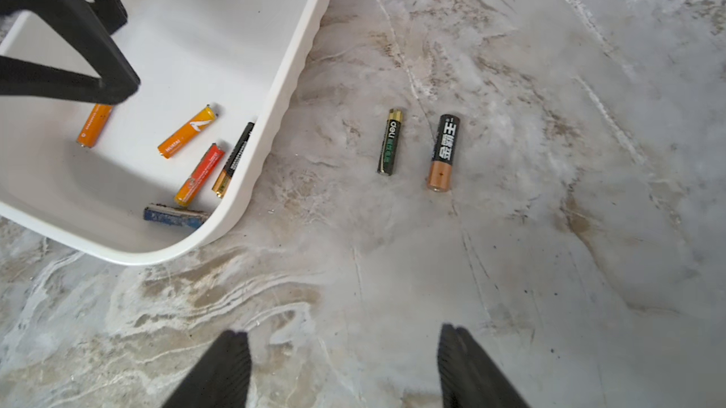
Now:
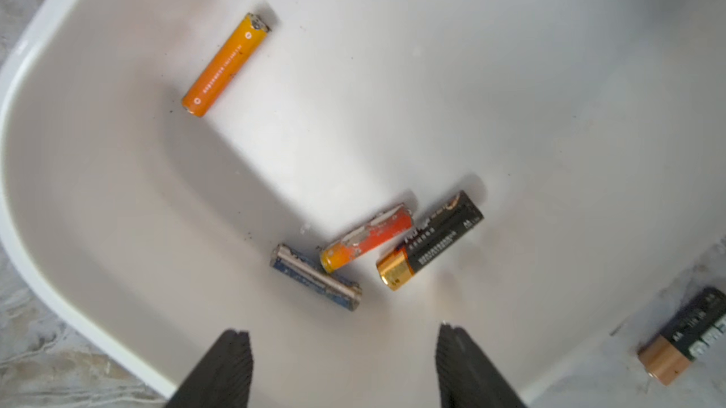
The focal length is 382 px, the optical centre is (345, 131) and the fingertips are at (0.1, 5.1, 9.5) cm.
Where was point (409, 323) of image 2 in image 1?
[232, 208]
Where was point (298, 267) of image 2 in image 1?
[162, 210]
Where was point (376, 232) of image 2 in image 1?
[202, 165]
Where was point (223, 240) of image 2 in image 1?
[113, 216]
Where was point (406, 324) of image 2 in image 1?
[231, 209]
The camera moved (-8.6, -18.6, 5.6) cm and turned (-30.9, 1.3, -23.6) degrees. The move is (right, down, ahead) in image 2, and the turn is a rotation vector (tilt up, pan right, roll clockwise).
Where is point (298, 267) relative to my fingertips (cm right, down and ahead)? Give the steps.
Match in image 1: (162, 210)
Lens distortion: small
Without the rotation = (162, 210) rotated by (30.9, -1.3, 23.6) degrees = (161, -90)
Parallax in y = -90 − 267 = -357 px
Pixels from centre = -90 − 131 = -221 px
Depth = (focal length × move down − pixels from centre × move ahead) / parallax = (382 × (-18.6) − (-221) × 5.6) / (-357) = (-7105.2 − (-1237.6)) / (-357) = -5867.6 / (-357) = 16.4 cm
Right of the camera ≈ -2.0 cm
Down from the camera ≈ 5.5 cm
Offset = (right, down, depth) − fingertips = (-2.0, 5.5, 16.4) − (0.1, 5.1, 9.5) = (-2.1, 0.4, 6.9) cm
Would closing now pinch that exact spot? no
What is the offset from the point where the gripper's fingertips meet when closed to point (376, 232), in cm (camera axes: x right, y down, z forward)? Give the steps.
Match in image 1: (202, 165)
Lens distortion: small
Without the rotation = (202, 165) rotated by (30.9, -1.3, 23.6) degrees = (215, -125)
Parallax in y = -125 − 232 = -357 px
Pixels from centre = -125 − 131 = -256 px
Depth = (focal length × move down − pixels from centre × move ahead) / parallax = (382 × (-18.6) − (-256) × 5.6) / (-357) = (-7105.2 − (-1433.6)) / (-357) = -5671.6 / (-357) = 15.9 cm
Right of the camera ≈ 1.3 cm
Down from the camera ≈ 3.9 cm
Offset = (right, down, depth) − fingertips = (1.3, 3.9, 15.9) − (0.1, 5.1, 9.5) = (1.2, -1.2, 6.4) cm
Would closing now pinch that exact spot? no
